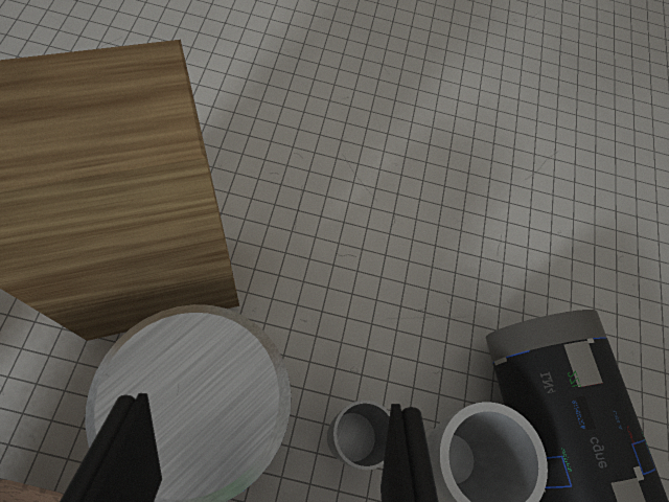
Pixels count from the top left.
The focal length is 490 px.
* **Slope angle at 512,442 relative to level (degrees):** 84 degrees
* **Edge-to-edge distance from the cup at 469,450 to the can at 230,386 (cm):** 7 cm
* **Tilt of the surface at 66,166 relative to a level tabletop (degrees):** 0 degrees
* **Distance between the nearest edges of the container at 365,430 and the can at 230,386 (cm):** 2 cm
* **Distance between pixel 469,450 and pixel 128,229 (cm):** 22 cm
